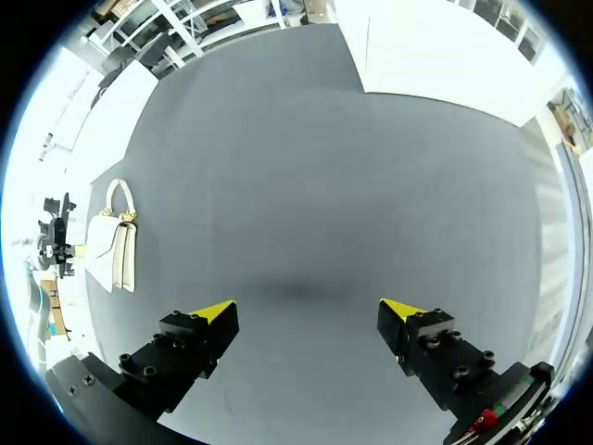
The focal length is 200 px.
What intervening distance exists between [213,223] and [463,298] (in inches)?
13.16

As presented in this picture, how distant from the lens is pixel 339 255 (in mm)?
206

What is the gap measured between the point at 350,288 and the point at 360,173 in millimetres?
129

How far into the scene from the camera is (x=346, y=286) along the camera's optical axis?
0.20 metres

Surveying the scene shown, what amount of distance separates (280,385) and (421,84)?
0.47 meters

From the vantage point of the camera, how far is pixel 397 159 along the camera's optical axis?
0.21 m

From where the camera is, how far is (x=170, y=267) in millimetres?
241

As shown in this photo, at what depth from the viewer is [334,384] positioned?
183mm

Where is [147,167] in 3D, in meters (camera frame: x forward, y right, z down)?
(0.286, -0.323, -0.127)

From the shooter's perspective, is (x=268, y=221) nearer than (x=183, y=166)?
Yes

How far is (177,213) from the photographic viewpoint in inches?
9.86

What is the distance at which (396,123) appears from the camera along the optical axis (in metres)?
0.21

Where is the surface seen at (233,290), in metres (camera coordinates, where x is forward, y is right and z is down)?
(0.219, -0.088, 0.074)

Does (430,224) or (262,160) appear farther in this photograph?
(262,160)

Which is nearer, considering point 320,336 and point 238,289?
point 320,336

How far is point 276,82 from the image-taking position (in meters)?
0.26

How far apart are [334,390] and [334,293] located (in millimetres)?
133

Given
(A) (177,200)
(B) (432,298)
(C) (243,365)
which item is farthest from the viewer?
(A) (177,200)

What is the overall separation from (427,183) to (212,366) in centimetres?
26.2

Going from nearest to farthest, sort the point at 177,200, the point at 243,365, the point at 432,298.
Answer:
the point at 432,298 < the point at 243,365 < the point at 177,200

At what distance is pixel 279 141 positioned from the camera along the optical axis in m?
0.24

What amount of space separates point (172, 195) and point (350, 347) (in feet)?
1.09

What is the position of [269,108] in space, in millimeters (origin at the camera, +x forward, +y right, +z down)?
(250, -56, -183)
